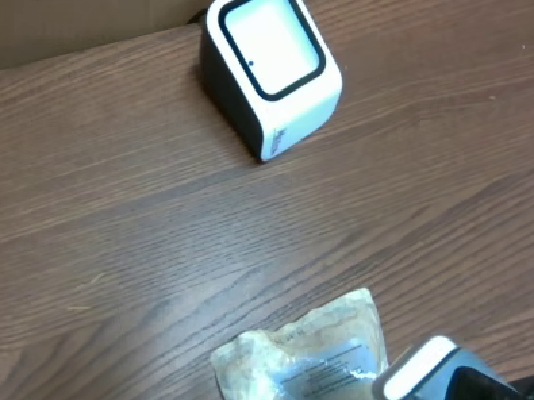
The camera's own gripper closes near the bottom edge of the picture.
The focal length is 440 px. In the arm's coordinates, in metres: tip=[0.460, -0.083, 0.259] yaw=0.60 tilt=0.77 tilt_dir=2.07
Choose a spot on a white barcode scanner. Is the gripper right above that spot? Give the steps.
White barcode scanner: at (272, 75)
Spot straight below the gripper: (171, 381)
Offset right in the picture ≈ 0.070 m
Offset up in the picture ≈ 0.235 m
Picture right, in the arm's axes = (cos(yaw), sin(yaw)) = (cos(0.60), sin(0.60)) = (0.825, 0.565)
Picture up, in the arm's axes = (-sin(yaw), cos(yaw)) = (-0.565, 0.825)
Move = offset right · picture right + offset up · picture up = 0.070 · (0.825, 0.565) + 0.235 · (-0.565, 0.825) = (-0.075, 0.233) m
Goal = tip + move = (0.460, -0.083) + (-0.075, 0.233) = (0.385, 0.150) m
Length of the move = √((-0.075)² + 0.233²) = 0.245 m
Lined up (within 0.02 m)? 0.245 ≥ 0.02, so no
